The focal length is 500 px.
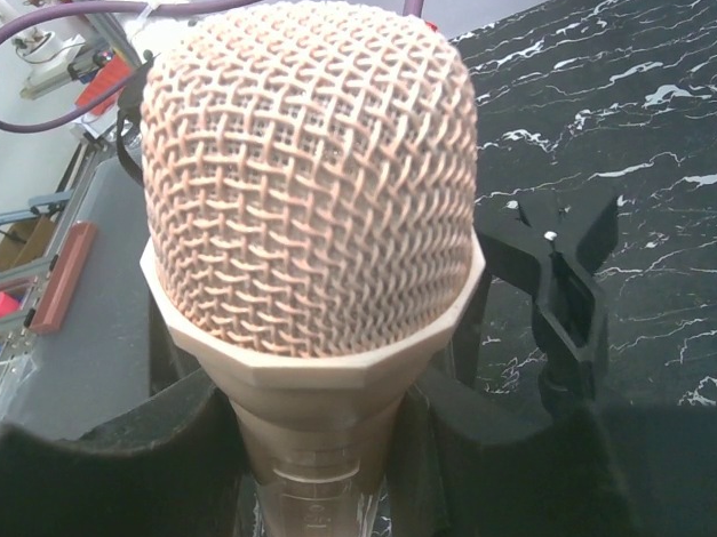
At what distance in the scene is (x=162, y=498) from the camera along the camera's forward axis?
6.0cm

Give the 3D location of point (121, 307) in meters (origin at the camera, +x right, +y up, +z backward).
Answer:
(-0.343, -0.057, -0.695)

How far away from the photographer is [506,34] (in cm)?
70.5

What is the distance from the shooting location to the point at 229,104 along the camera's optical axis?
0.057m

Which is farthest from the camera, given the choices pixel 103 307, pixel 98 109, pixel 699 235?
pixel 98 109

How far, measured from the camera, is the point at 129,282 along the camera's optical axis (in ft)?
2.361

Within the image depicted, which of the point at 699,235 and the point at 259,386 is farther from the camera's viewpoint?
the point at 699,235

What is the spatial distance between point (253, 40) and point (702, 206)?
1.664 feet

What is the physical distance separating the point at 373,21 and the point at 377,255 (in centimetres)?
3.1

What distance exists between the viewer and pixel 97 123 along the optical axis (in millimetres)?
1019

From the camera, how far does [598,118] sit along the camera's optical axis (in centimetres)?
55.9

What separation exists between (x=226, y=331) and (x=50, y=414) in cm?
70.8

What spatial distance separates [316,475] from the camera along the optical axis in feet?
0.311

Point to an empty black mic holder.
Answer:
(555, 263)

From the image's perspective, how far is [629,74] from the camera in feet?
1.893

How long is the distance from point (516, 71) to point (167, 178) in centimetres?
68.0

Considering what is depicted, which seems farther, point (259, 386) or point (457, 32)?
point (457, 32)

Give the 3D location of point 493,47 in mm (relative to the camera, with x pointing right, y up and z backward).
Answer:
(186, 308, -702)
